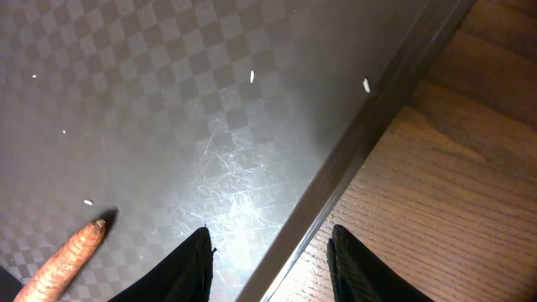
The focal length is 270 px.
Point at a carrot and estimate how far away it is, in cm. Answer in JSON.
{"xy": [45, 288], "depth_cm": 20.8}
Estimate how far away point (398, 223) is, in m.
0.147
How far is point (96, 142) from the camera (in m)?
0.194
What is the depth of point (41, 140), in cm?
20.8
